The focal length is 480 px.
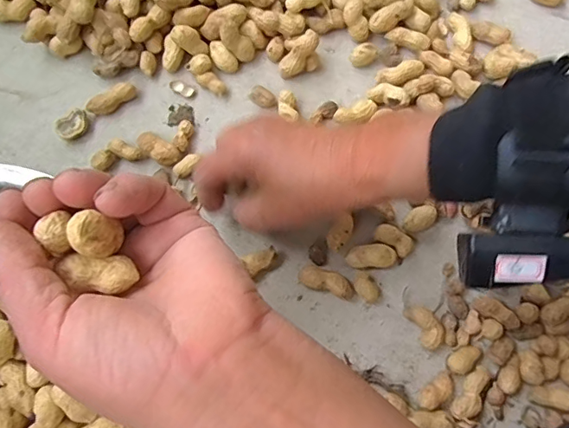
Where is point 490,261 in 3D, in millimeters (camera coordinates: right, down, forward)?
(103, 24, 243)

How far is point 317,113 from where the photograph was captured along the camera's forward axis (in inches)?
14.44

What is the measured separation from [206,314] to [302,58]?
26.1 cm

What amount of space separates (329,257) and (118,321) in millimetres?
205

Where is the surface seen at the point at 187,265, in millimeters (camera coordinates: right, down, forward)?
(-35, 19, 175)

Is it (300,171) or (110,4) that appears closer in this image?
(300,171)

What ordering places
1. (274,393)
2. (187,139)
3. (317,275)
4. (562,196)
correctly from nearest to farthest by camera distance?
1. (274,393)
2. (562,196)
3. (317,275)
4. (187,139)

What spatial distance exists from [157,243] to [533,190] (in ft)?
0.551

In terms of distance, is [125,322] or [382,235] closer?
[125,322]

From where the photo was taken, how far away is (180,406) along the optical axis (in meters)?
0.148

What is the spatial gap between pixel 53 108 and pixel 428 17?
0.301 meters

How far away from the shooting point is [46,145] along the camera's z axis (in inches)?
14.72

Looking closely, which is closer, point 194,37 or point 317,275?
point 317,275

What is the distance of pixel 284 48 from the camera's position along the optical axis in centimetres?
38.1

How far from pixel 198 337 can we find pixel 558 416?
27.2 cm

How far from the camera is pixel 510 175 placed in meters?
0.219

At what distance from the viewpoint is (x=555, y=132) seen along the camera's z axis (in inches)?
8.14

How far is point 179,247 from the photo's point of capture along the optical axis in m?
0.187

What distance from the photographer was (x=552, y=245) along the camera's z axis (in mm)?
236

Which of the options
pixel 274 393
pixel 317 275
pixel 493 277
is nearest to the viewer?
pixel 274 393

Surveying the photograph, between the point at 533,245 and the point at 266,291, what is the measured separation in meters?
0.174

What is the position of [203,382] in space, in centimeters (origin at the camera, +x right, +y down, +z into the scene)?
(-2.5, 5.2, 15.0)

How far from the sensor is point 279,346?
0.163 m
